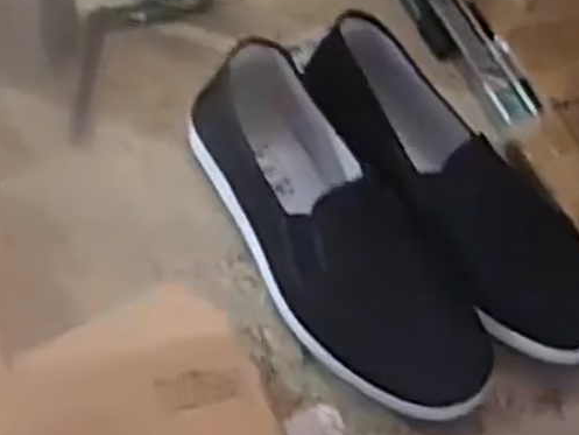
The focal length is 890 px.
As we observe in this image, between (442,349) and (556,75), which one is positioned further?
(556,75)

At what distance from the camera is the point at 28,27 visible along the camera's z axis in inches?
24.11

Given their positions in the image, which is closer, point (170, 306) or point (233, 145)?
point (170, 306)

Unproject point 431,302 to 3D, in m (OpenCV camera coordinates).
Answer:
(0.086, 0.051, 0.552)

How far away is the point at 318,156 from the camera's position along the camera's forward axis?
1.992ft

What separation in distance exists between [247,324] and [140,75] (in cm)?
21.6

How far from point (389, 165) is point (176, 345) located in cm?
19.6

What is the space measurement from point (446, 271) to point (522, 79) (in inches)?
8.56

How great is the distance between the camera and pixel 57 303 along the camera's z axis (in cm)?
55.5

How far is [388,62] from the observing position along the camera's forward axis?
0.61m

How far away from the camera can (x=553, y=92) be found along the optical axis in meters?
0.70

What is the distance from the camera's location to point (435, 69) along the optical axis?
73.9 centimetres

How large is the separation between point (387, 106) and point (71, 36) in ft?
0.81

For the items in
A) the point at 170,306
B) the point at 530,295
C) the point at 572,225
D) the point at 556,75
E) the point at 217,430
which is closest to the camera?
the point at 217,430

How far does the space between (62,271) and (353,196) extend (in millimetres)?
192

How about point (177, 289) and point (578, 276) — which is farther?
point (578, 276)

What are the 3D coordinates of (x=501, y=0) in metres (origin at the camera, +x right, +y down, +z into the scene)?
(0.174, -0.178, 0.742)

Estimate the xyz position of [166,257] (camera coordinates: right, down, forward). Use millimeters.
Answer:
(-82, 26, 589)

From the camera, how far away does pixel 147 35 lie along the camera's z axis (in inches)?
27.00

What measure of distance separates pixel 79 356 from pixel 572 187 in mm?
379

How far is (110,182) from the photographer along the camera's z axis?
2.012 feet

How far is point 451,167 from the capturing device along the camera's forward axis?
22.68 inches

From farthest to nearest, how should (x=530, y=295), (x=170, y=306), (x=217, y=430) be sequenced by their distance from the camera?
1. (x=530, y=295)
2. (x=170, y=306)
3. (x=217, y=430)
